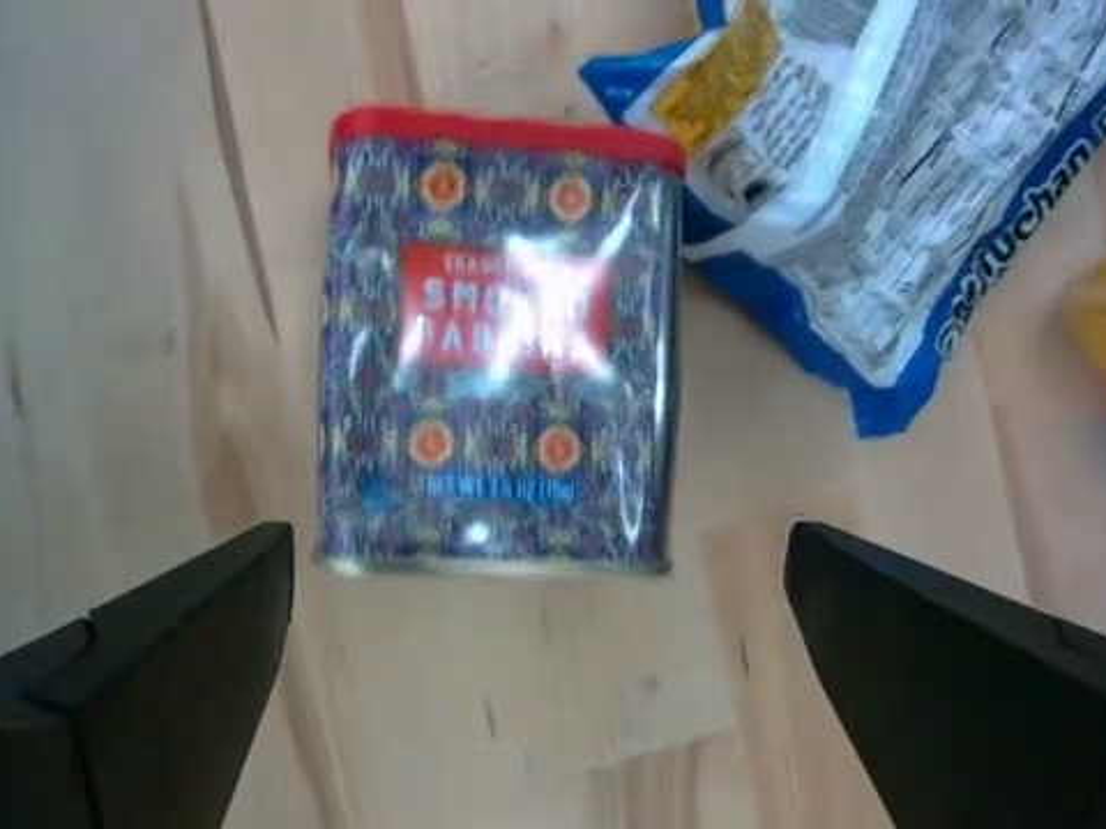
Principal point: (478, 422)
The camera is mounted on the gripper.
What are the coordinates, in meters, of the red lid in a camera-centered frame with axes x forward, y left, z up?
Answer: (0.126, 0.015, 0.051)
